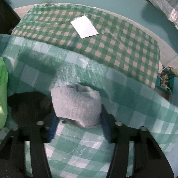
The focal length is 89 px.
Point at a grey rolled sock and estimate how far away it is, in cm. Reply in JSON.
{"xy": [76, 104], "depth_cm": 8.1}
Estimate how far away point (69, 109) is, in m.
0.082
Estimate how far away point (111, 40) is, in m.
0.479
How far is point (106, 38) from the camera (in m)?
0.479
